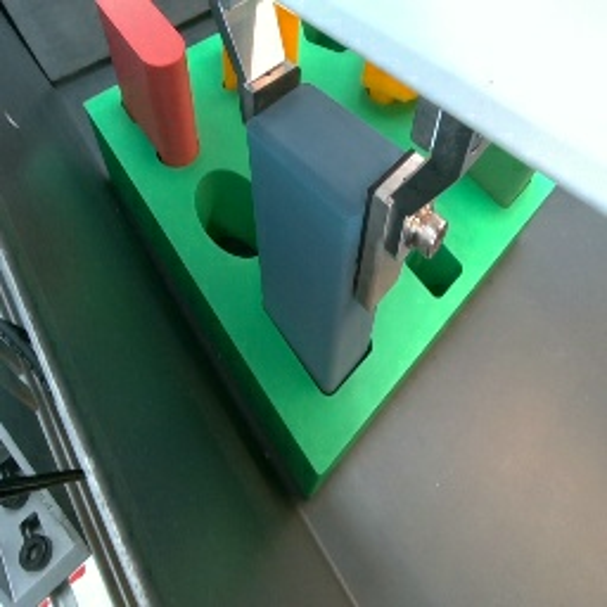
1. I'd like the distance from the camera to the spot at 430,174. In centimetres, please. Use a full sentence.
Looking through the camera, the spot at 430,174 is about 10.3 centimetres away.
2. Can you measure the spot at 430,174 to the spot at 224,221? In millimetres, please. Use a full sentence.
The spot at 430,174 and the spot at 224,221 are 177 millimetres apart.
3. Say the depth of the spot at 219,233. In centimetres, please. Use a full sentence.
Seen from the camera, the spot at 219,233 lies at a depth of 26.3 centimetres.
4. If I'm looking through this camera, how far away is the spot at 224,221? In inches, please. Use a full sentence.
The depth of the spot at 224,221 is 10.1 inches.
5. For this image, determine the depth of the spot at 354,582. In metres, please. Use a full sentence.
From the viewpoint of this photo, the spot at 354,582 is 0.192 metres away.
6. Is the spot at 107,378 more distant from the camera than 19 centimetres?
No
